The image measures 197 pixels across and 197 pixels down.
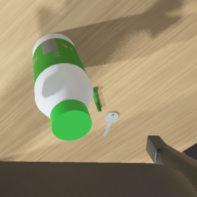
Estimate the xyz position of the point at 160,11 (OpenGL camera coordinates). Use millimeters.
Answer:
(70, 100, -256)

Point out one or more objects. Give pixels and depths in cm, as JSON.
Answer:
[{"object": "bolt", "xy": [96, 99], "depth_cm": 29.8}, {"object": "key", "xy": [109, 120], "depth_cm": 33.5}, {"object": "bottle", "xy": [62, 86], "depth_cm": 16.2}]

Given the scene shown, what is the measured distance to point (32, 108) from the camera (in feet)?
0.944

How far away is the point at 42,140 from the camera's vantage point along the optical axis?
0.328m

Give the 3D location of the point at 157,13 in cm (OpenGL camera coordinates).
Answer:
(6.7, 9.8, -25.7)

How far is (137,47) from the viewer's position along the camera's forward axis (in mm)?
276

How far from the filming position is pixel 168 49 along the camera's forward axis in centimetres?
29.1

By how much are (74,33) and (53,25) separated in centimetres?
2.6

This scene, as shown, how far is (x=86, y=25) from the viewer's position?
0.791 ft

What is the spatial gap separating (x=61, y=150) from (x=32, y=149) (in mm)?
48

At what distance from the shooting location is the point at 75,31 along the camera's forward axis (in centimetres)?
24.1

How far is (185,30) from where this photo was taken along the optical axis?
0.921 ft

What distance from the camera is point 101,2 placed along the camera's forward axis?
23.1 centimetres
